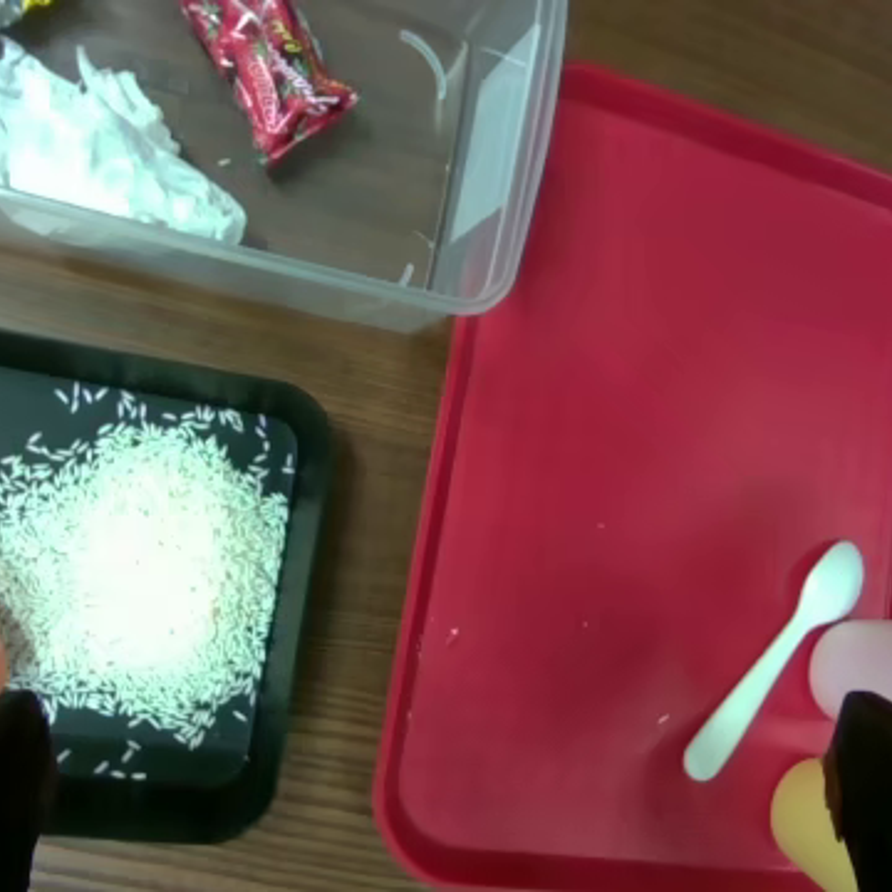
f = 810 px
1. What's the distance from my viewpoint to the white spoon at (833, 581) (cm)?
Roughly 43.7 cm from the viewpoint.
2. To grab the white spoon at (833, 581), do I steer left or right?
Hmm, right.
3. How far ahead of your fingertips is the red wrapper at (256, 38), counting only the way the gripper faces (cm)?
Still 32.2 cm.
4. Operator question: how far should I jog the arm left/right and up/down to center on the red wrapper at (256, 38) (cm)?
Correction is 8.4 cm to the left and 7.9 cm up.
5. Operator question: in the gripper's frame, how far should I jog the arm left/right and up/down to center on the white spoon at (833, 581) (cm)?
In the gripper frame, pointing the fingers straight at the white spoon at (833, 581) calls for a shift of 21.1 cm to the right and 18.5 cm down.
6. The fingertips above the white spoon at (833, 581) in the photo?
No.
